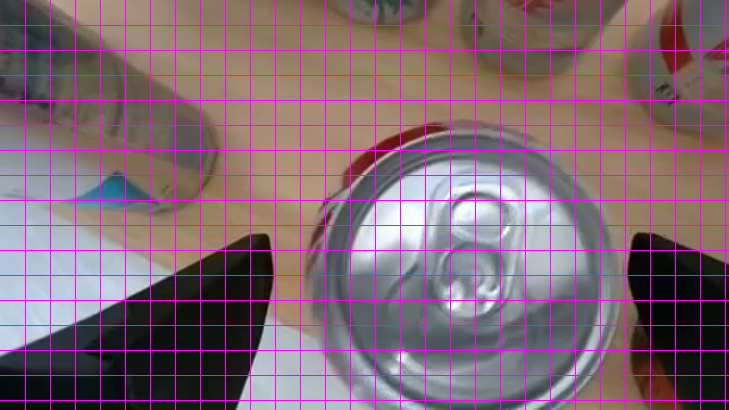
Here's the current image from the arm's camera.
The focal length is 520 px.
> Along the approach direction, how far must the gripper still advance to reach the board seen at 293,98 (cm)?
Around 12.5 centimetres forward.
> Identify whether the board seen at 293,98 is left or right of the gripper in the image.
Left.
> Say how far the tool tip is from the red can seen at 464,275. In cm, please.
The gap is 1.6 centimetres.
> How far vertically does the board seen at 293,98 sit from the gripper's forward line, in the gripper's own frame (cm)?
0.9 centimetres up in the wrist view.
